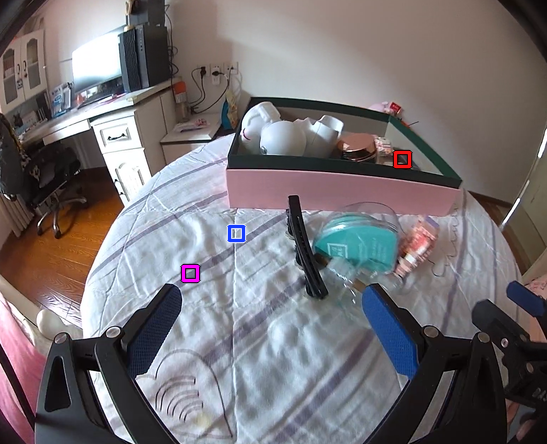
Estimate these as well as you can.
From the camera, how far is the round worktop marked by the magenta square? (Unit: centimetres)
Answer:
15.6
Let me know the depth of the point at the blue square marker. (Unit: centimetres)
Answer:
18.9
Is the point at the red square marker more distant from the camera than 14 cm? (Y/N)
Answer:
Y.
